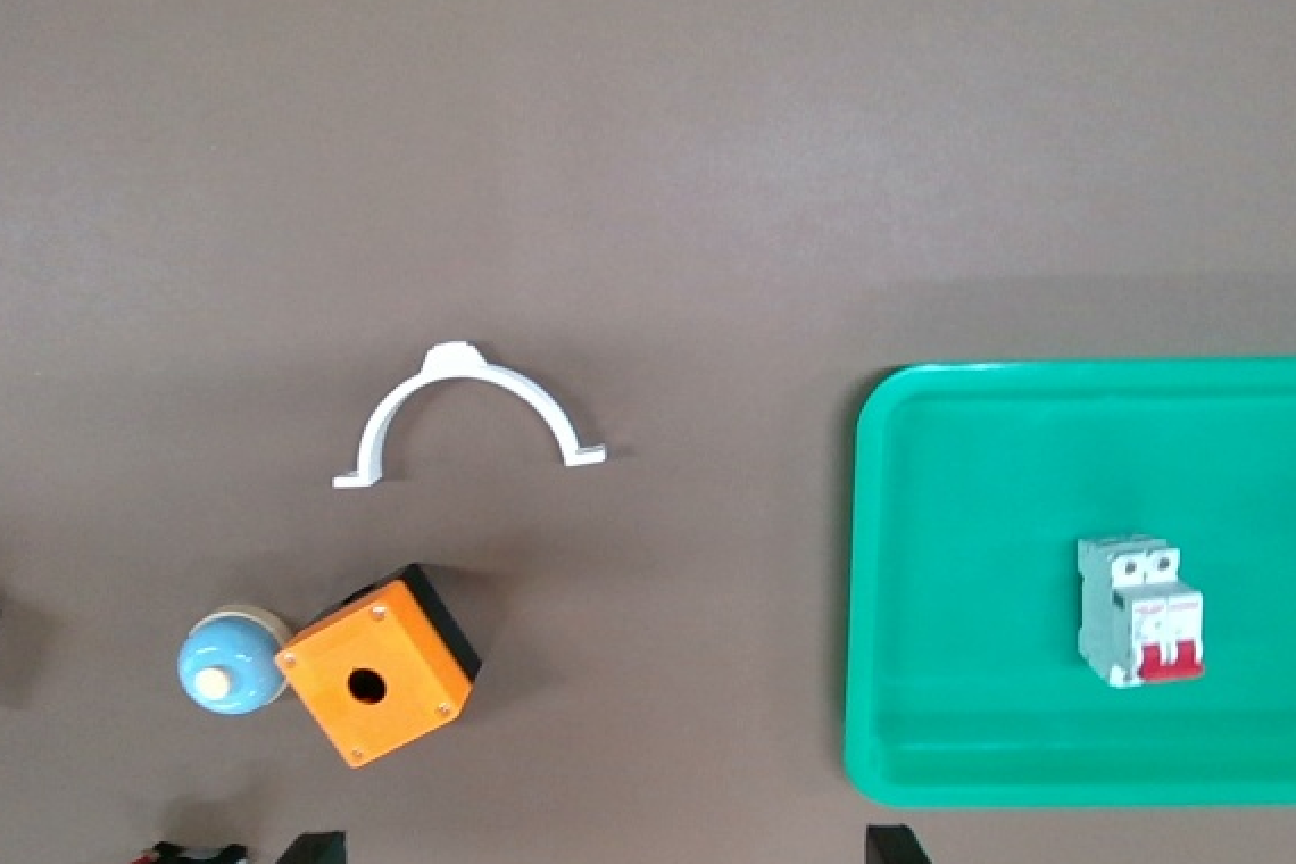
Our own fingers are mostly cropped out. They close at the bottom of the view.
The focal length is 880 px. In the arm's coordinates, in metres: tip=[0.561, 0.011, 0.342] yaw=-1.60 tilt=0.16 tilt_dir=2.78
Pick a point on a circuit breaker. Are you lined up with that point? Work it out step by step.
Circuit breaker: at (1142, 635)
Going straight down, the gripper lands at: (671, 467)
Offset right in the picture ~ 0.242 m
Offset up in the picture ~ -0.075 m
Picture right, in the arm's axes = (cos(yaw), sin(yaw)) = (cos(-1.60), sin(-1.60)) = (-0.029, -1.000)
Picture up, in the arm's axes = (-sin(yaw), cos(yaw)) = (1.000, -0.029)
Move = offset right * picture right + offset up * picture up = 0.242 * (-0.029, -1.000) + (-0.075) * (1.000, -0.029) = (-0.082, -0.240) m
Goal = tip + move = (0.561, 0.011) + (-0.082, -0.240) = (0.479, -0.229) m
Length of the move = sqrt((-0.082)**2 + (-0.240)**2) = 0.254 m
Lined up (within 0.02 m)? 0.254 >= 0.02, so no
